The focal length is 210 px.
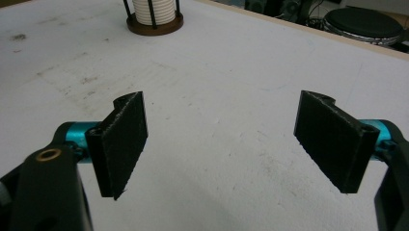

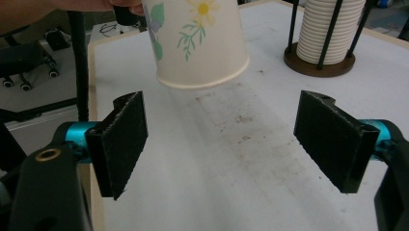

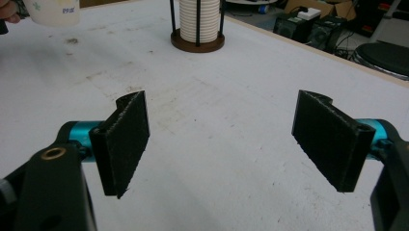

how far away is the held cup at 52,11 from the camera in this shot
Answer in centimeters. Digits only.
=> 24.1
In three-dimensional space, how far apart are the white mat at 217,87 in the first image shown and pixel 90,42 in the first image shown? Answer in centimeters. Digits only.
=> 24.0
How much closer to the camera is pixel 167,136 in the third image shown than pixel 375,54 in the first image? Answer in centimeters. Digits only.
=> 9.0
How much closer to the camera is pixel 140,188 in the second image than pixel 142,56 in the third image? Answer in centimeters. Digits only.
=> 15.4
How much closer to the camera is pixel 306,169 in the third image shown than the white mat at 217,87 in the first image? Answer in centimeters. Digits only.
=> 6.2
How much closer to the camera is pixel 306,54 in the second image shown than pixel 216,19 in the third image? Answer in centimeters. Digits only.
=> 5.4
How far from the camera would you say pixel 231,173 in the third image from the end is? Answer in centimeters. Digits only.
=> 18.3
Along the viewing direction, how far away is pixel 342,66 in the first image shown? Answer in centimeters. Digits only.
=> 29.6
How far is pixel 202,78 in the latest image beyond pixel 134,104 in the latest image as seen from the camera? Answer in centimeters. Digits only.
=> 22.1
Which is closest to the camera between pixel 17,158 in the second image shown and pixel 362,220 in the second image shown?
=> pixel 362,220 in the second image shown
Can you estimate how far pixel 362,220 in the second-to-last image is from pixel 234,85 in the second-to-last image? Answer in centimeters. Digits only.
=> 21.4
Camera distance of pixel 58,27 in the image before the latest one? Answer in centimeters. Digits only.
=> 219.9
